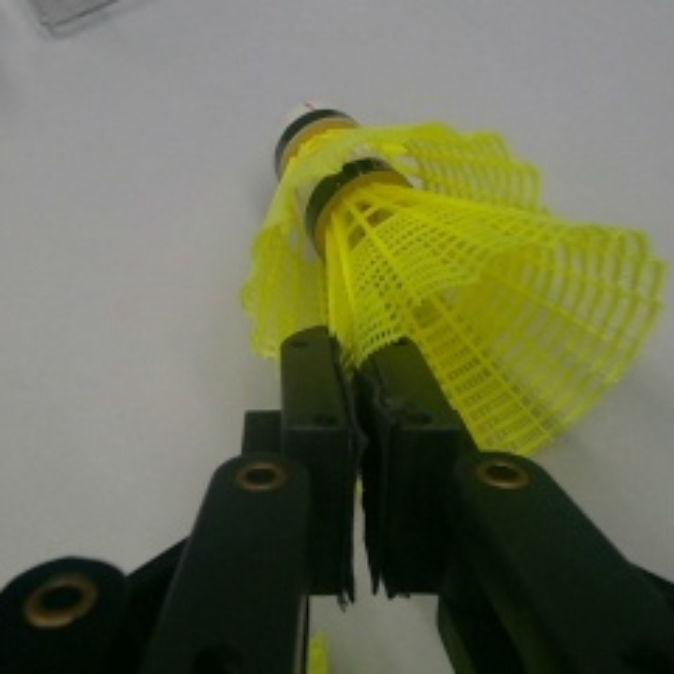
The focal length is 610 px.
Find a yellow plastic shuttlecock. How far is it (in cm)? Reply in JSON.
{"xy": [414, 248], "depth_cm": 10.6}
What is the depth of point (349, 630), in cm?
11.8
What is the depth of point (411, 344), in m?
0.097
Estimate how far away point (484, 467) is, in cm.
7.1
